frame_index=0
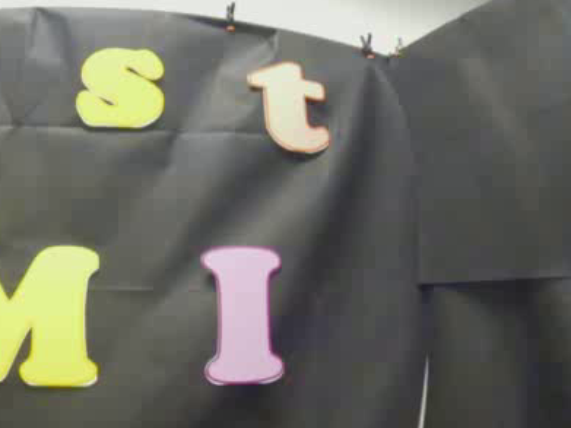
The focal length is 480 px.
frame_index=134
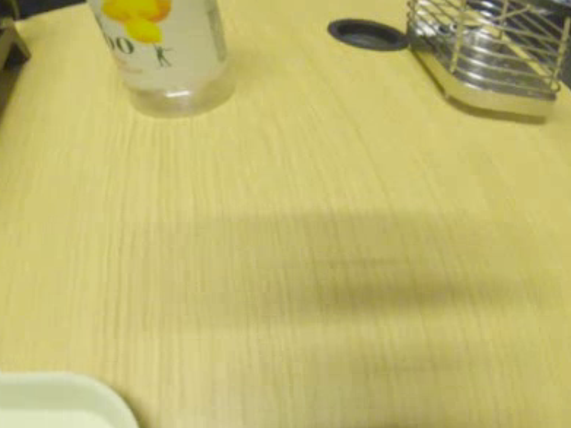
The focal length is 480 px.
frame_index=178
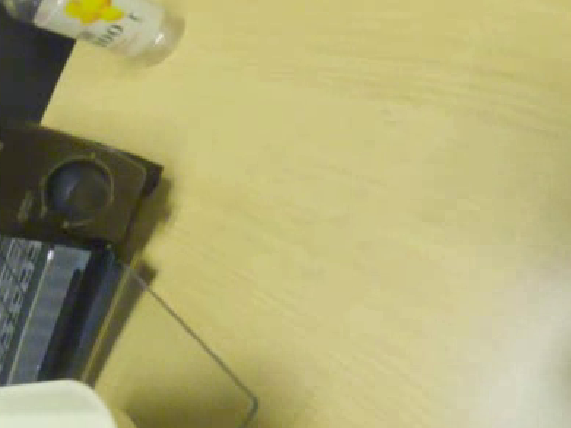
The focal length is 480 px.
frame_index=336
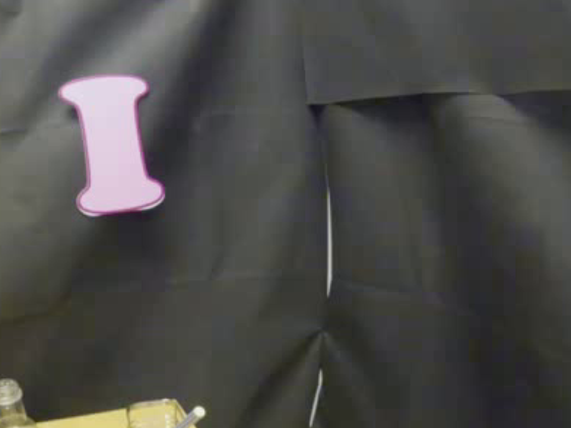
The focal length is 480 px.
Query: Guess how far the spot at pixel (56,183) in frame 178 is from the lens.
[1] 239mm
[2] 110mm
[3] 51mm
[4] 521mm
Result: 1
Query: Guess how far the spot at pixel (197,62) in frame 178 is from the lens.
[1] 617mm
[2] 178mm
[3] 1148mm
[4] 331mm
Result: 4
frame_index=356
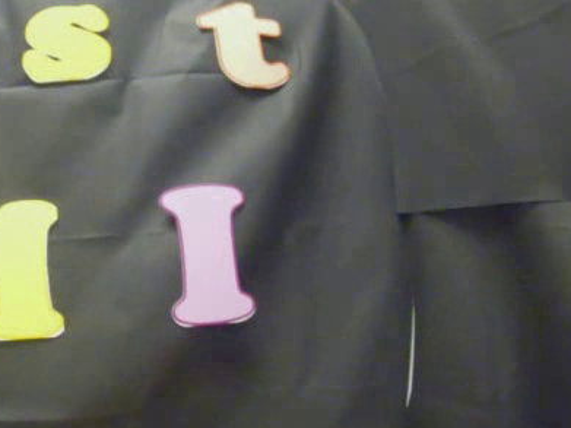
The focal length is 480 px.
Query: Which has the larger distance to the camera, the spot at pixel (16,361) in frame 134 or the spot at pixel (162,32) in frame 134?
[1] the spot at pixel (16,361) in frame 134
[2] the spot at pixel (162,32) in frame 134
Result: 2
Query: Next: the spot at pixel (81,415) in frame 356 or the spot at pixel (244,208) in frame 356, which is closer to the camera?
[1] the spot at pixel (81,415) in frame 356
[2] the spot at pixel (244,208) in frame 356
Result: 1
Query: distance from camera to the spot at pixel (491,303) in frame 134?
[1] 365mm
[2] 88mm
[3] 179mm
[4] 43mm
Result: 3
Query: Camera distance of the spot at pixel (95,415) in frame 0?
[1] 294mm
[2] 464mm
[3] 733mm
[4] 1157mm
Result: 3
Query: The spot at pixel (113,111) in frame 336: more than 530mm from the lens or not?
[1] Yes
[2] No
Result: 1
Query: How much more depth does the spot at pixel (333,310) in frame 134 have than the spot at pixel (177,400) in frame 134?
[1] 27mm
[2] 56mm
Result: 1
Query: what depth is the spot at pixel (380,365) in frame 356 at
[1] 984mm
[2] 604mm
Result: 1
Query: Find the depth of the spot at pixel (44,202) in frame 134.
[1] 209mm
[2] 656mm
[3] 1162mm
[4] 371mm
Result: 1
